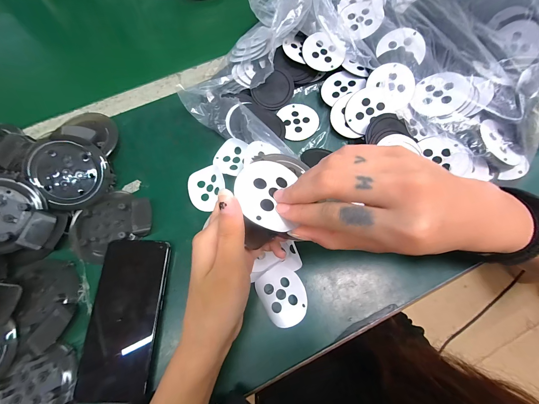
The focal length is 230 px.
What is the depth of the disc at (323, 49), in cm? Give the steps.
Edges: (302, 52), (345, 52)
Real size ≈ 6.3 cm
Apparent size = 345 - 302 = 43 px
Depth = focal length × real size / apparent size = 230 × 6.3 / 43 = 33.7 cm
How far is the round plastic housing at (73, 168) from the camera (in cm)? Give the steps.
Edges: (22, 173), (112, 173)
Real size ≈ 11.2 cm
Apparent size = 112 - 22 = 90 px
Depth = focal length × real size / apparent size = 230 × 11.2 / 90 = 28.6 cm
